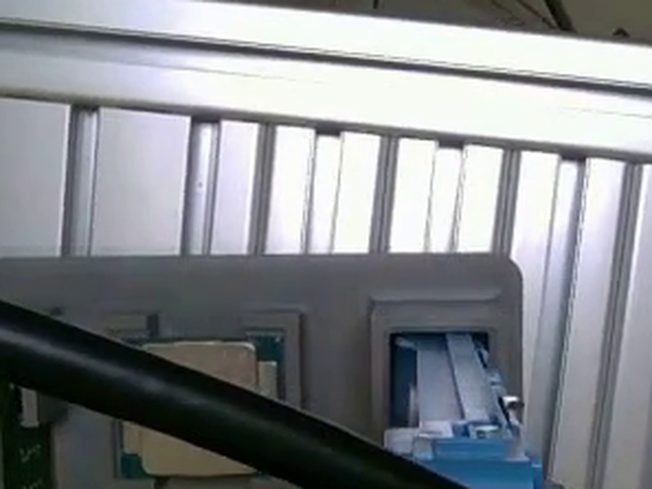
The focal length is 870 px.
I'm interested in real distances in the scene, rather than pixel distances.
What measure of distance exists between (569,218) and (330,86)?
0.09m

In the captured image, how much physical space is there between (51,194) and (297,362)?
98mm

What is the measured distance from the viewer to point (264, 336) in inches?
10.54

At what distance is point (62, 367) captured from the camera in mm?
76

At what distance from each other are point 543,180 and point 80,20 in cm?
15.8

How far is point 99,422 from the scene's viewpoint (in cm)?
28.6

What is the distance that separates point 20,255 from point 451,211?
0.14 meters

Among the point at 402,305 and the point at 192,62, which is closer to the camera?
the point at 402,305

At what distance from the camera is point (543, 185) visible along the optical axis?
10.95 inches

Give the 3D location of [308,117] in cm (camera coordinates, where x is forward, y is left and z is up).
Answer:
(28.3, 0.5, 4.1)

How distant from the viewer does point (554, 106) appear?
27.8cm

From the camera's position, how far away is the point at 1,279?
0.28m

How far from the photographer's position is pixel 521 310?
27.5 centimetres

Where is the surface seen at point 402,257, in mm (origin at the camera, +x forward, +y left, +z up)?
(276, -25, -4)

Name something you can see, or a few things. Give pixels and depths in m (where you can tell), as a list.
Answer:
- black cable [29, 356]
- holder [172, 292]: 0.277 m
- blue carrier [495, 481]

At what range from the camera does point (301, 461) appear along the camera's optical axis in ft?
0.26
